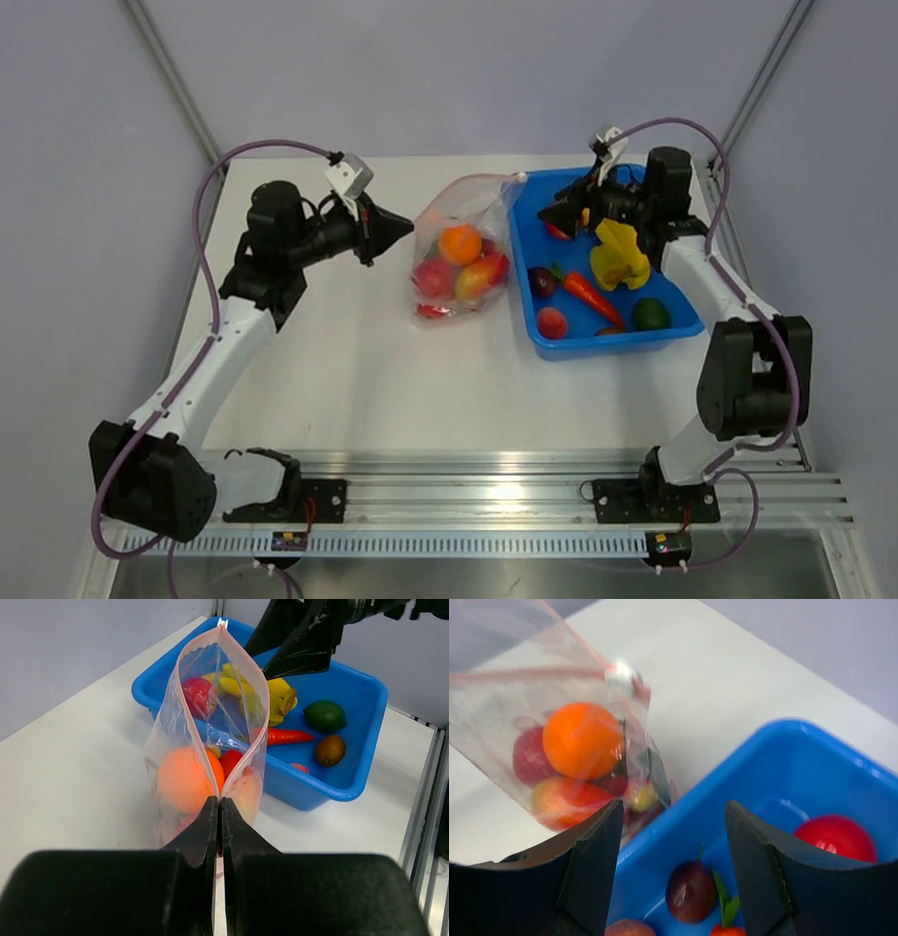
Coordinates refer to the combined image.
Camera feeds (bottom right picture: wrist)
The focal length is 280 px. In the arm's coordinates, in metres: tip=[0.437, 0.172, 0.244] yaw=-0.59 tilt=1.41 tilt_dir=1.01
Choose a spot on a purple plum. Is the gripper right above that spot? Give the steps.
Purple plum: pixel (691, 890)
Going straight down, the gripper lands at: (697, 870)
Error right in the image ≈ -0.008 m
Error up in the image ≈ -0.021 m
Image right, in the arm's axes = (cos(yaw), sin(yaw)) = (cos(-0.59), sin(-0.59)) = (0.831, -0.556)
Image up, in the arm's axes = (-sin(yaw), cos(yaw)) = (0.556, 0.831)
Move = error right × image right + error up × image up = -0.008 × (0.831, -0.556) + (-0.021) × (0.556, 0.831) = (-0.018, -0.013) m
Target = tip + move = (0.437, 0.172) + (-0.018, -0.013) = (0.419, 0.159) m
Distance to move = √((-0.018)² + (-0.013)²) = 0.022 m
Lined up (within 0.02 m)? 0.022 ≥ 0.02, so no
